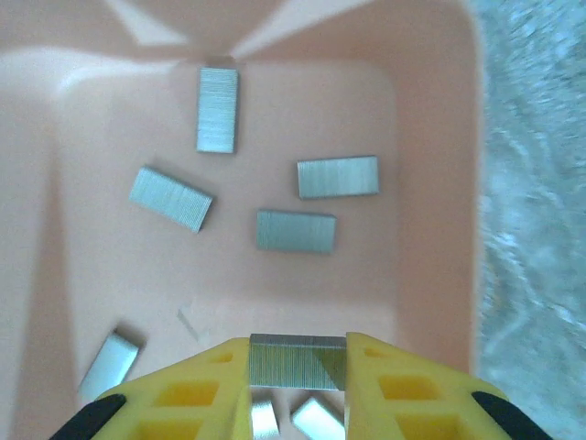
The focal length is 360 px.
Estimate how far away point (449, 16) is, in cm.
11.2
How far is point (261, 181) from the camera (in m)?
0.12
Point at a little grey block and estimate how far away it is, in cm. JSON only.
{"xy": [159, 192], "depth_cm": 11.7}
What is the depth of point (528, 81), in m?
0.12
